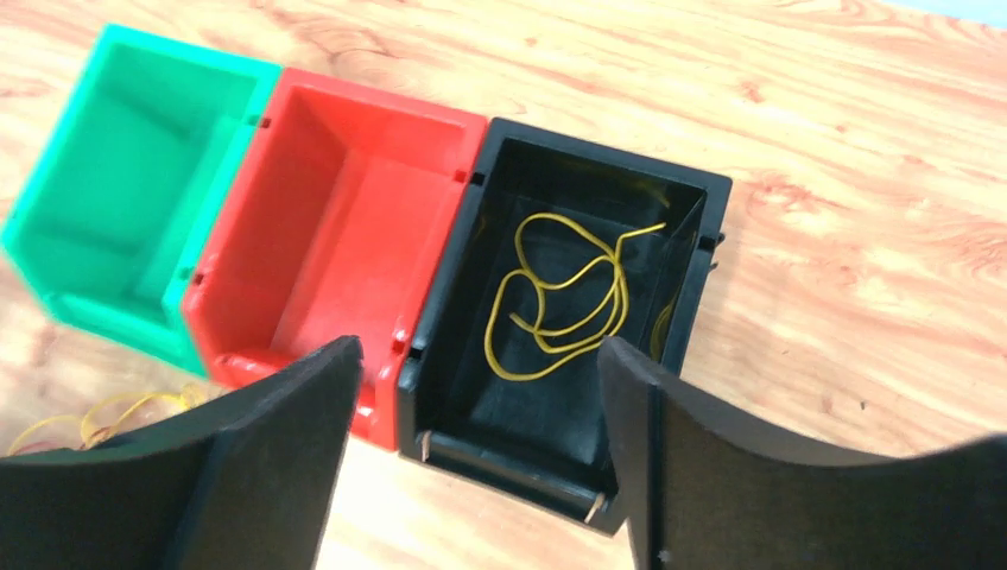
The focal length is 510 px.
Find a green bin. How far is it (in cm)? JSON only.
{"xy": [113, 214], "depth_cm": 32.4}
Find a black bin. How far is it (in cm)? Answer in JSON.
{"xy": [512, 434], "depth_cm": 29.6}
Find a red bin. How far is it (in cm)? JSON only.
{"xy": [323, 249], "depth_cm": 33.5}
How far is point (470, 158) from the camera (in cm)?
25.3
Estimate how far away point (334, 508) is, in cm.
30.4
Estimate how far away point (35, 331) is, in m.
0.353
